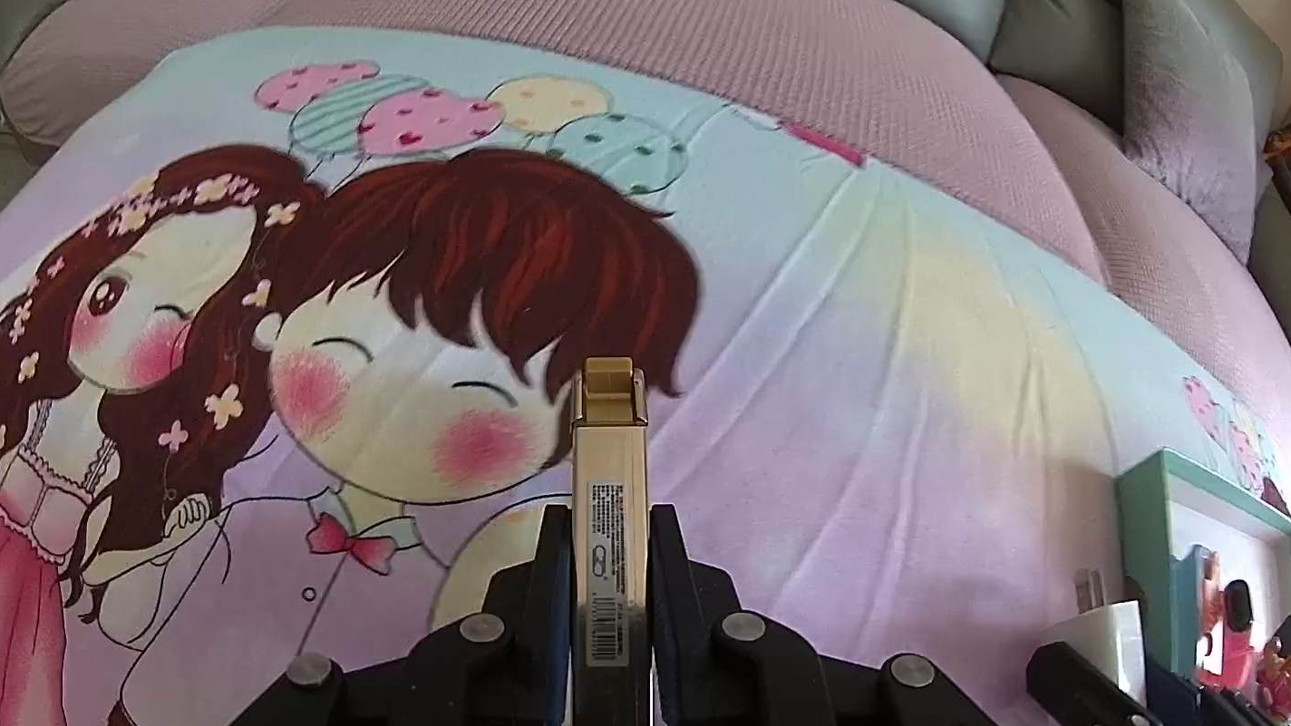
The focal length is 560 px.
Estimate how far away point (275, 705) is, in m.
0.058
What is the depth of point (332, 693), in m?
0.063
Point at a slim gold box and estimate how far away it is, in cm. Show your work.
Position in the image: (609, 473)
Edges: (573, 547), (648, 547)
Size in pixels = 648 - 573 = 75 px
Real size ~ 1.5 cm
Distance from the camera = focal length * real size / size in pixels = 560 * 1.5 / 75 = 11.2 cm
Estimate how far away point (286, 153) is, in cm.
19.5
